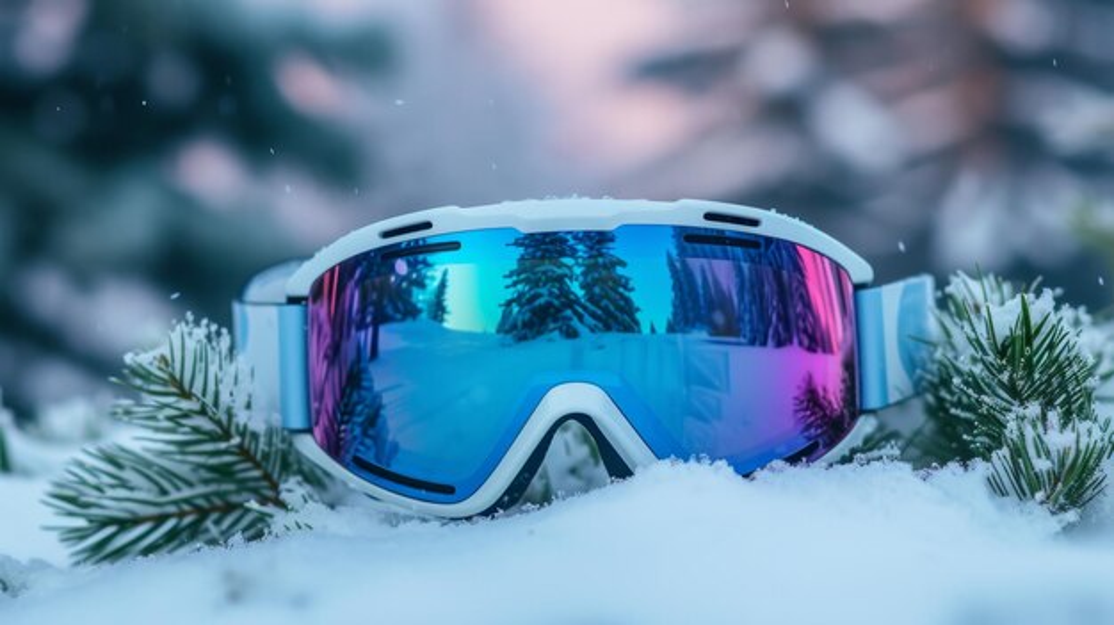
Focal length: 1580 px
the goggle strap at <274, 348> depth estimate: 48.6cm.
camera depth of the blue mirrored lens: 45.7cm.
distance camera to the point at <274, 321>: 48.6cm.
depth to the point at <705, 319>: 45.7cm.
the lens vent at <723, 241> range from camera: 46.0cm.
